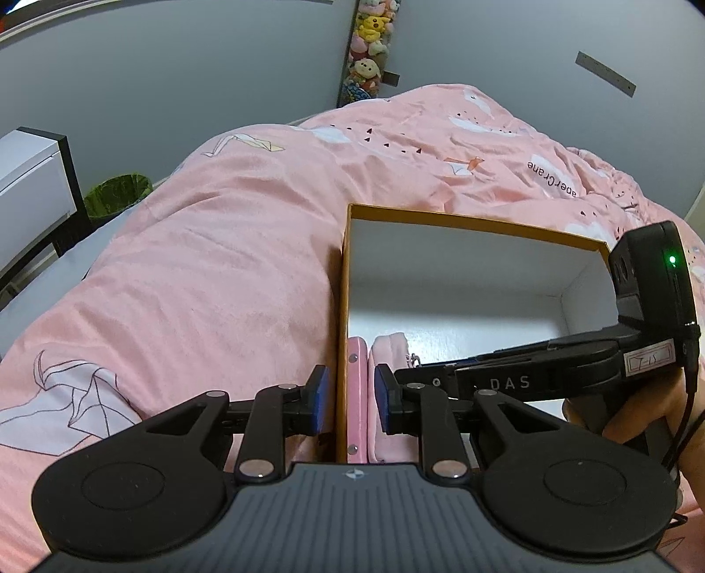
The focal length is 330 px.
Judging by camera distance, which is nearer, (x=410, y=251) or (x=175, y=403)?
(x=175, y=403)

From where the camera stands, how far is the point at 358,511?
0.049 m

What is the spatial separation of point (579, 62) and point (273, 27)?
1.731 m

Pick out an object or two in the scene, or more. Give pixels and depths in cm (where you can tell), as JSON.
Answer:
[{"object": "green bin", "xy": [117, 199], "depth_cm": 78.1}, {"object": "flat pink case", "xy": [358, 388], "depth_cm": 22.7}, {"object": "pink zip pouch", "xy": [390, 353]}, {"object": "pink duvet", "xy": [220, 287], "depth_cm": 21.3}]

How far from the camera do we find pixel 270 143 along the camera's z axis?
37.7cm

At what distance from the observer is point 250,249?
0.248 metres

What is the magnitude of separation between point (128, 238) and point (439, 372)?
0.300m

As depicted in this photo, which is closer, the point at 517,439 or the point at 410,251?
the point at 517,439

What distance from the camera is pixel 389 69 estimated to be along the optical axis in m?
1.880

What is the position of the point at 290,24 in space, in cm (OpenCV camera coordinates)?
(-33.9, -142.9, 128.8)

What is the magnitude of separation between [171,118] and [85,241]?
1010mm

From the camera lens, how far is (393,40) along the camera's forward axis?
5.600ft

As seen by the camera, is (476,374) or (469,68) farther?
(469,68)

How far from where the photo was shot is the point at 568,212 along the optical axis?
1.546 feet

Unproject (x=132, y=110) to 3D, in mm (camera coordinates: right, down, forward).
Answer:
(-841, -699, 893)

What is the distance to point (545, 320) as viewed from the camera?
0.377 m

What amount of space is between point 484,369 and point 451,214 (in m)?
0.172

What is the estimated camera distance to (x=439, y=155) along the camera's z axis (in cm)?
63.7
